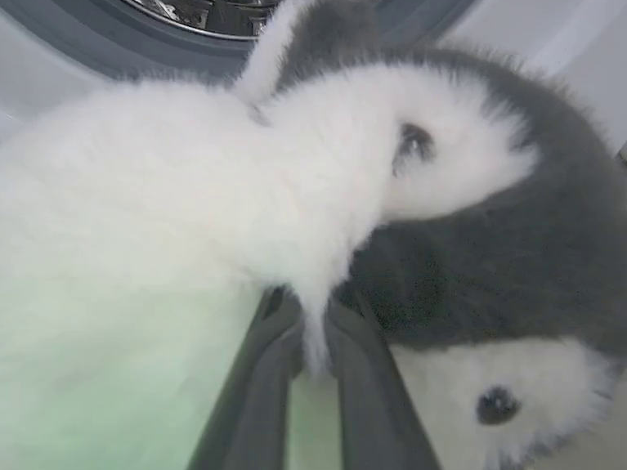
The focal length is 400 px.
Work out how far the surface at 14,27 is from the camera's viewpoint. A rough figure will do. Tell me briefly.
The surface at 14,27 is at a depth of 10 in.
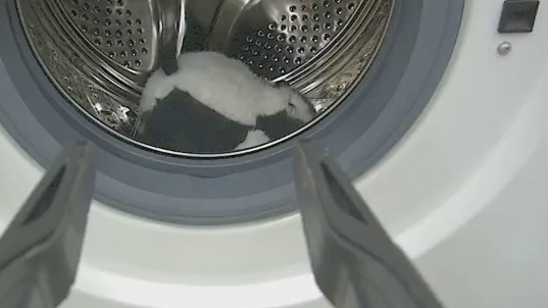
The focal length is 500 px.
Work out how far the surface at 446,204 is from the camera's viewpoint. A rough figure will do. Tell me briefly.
The surface at 446,204 is at a depth of 16 in.
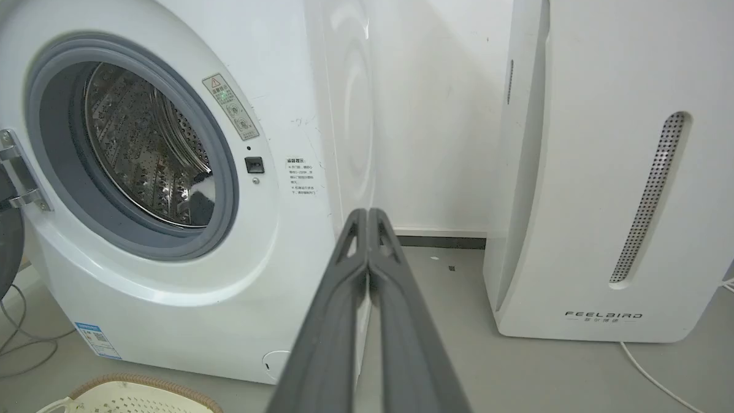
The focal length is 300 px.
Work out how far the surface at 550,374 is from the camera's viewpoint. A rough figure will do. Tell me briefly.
The surface at 550,374 is at a depth of 24 in.
